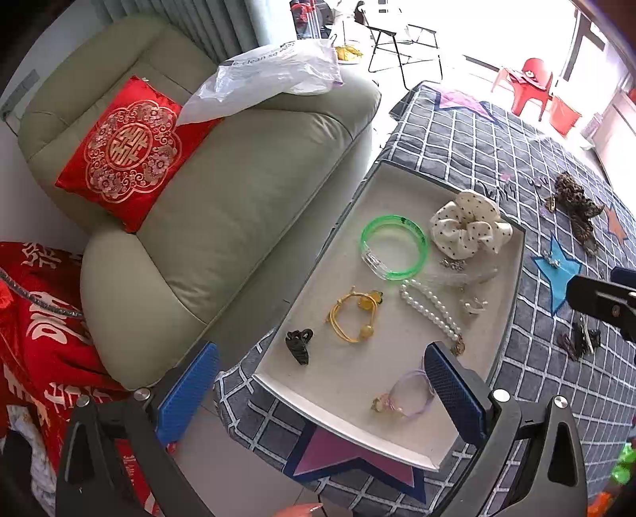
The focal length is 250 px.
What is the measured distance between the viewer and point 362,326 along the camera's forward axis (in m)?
0.246

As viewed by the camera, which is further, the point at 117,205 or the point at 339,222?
the point at 117,205

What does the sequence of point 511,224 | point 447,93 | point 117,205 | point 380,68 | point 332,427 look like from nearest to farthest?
1. point 332,427
2. point 511,224
3. point 447,93
4. point 117,205
5. point 380,68

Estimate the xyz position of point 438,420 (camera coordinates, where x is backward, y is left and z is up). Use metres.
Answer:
(-0.201, -0.123, -0.156)

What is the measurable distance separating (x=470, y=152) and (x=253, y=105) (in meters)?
0.570

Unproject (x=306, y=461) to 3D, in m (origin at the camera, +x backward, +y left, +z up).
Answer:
(-0.203, 0.015, -0.201)

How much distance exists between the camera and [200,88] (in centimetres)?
49.8

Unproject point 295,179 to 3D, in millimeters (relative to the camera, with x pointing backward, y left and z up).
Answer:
(-485, 52, 192)

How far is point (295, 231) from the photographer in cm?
55.5

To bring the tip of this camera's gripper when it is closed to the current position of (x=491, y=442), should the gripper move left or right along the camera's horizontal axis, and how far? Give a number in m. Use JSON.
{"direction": "right", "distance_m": 0.050}

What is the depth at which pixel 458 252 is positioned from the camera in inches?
9.63

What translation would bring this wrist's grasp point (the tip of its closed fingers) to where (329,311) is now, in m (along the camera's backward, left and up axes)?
(-0.127, -0.010, -0.007)

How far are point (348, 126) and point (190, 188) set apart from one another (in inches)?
15.80

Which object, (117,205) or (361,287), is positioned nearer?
(361,287)

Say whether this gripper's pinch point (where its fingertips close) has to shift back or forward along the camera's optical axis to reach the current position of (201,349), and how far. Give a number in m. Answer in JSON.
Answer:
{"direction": "back", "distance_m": 0.035}

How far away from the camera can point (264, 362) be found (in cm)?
22.7

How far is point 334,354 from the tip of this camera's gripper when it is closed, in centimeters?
12.3

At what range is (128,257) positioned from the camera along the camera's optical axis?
0.450 meters

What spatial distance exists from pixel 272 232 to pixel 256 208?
0.195 ft

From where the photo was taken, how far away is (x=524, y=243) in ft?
0.718

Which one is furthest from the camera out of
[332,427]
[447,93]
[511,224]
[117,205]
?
[117,205]

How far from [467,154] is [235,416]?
1.672ft

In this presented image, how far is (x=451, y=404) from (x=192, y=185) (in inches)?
23.58

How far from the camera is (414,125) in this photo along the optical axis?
34.5cm

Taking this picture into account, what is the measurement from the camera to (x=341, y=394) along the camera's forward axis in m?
0.227

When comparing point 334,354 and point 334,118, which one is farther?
point 334,118

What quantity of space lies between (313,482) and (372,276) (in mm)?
240
